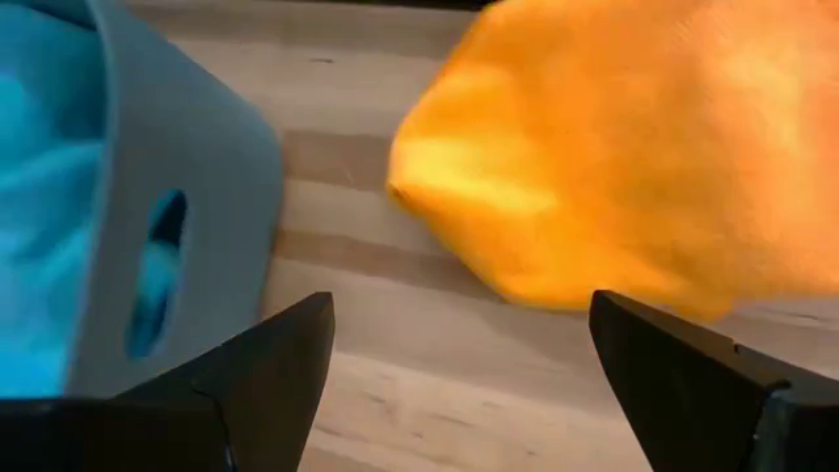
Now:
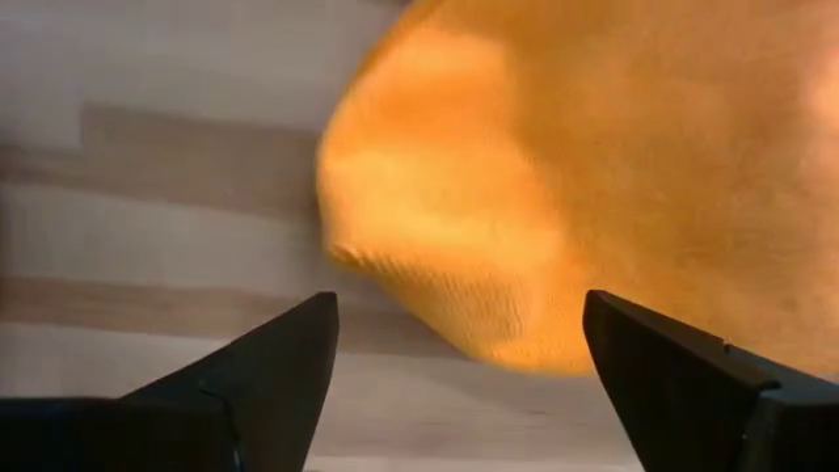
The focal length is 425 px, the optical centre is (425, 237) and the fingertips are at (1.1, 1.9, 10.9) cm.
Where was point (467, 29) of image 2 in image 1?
[484, 61]
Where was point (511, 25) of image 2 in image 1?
[509, 54]
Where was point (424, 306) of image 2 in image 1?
[456, 242]
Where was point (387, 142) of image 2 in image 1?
[433, 131]
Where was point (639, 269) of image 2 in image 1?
[615, 216]
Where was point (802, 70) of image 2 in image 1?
[700, 49]
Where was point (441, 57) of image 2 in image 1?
[469, 80]
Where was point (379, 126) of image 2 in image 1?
[431, 124]
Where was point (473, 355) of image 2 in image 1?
[495, 288]
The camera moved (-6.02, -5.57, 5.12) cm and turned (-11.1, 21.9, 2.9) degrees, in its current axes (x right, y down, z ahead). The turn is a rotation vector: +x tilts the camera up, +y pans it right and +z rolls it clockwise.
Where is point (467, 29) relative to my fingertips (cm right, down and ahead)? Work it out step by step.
Same point in image 1: (484, 61)
Lens distortion: small
Corrected for the turn = (484, 61) rotated by (11.1, -21.9, -2.9) degrees = (303, -51)
Disparity in x = 303 - 467 = -164 px
Pixels from centre = 303 - 425 = -122 px
Depth = (focal length * move right - pixels from centre * move ahead) / disparity = (425 * (-6.02) - (-122) * 5.12) / (-164) = (-2558.5 - (-624.64)) / (-164) = -1933.86 / (-164) = 11.8 cm
Right of the camera = (x - centre x) * depth / focal length = (467 - 425) * 11.8 / 425 = 1.2 cm
Down from the camera = (y - centre y) * depth / focal length = (29 - 237) * 11.8 / 425 = -5.8 cm
Offset = (right, down, depth) - fingertips = (1.2, -5.8, 11.8) - (1.1, 1.9, 10.9) = (0.1, -7.7, 0.9) cm
Between the fingers? no
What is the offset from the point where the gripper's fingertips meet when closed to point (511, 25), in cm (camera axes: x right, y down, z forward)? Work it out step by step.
Same point in image 1: (509, 54)
Lens distortion: small
Corrected for the turn = (509, 54) rotated by (11.1, -21.9, -2.9) degrees = (331, -55)
Disparity in x = 331 - 511 = -180 px
Pixels from centre = 331 - 425 = -94 px
Depth = (focal length * move right - pixels from centre * move ahead) / disparity = (425 * (-6.02) - (-94) * 5.12) / (-180) = (-2558.5 - (-481.28)) / (-180) = -2077.22 / (-180) = 11.5 cm
Right of the camera = (x - centre x) * depth / focal length = (511 - 425) * 11.5 / 425 = 2.3 cm
Down from the camera = (y - centre y) * depth / focal length = (25 - 237) * 11.5 / 425 = -5.7 cm
Offset = (right, down, depth) - fingertips = (2.3, -5.7, 11.5) - (1.1, 1.9, 10.9) = (1.2, -7.6, 0.6) cm
Between the fingers? no
